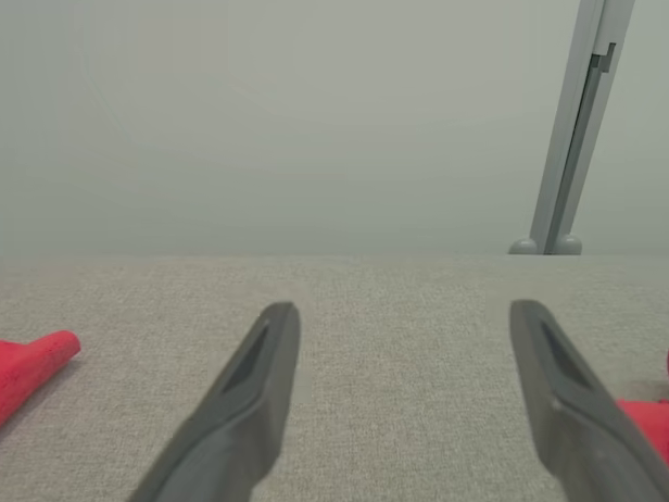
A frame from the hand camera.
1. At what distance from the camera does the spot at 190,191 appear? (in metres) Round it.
0.70 metres
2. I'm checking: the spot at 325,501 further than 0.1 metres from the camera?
Yes
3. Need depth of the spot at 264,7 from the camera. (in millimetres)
603 millimetres
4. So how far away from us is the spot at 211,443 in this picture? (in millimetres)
75 millimetres
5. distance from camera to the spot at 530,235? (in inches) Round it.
29 inches
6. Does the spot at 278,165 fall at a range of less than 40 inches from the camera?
Yes
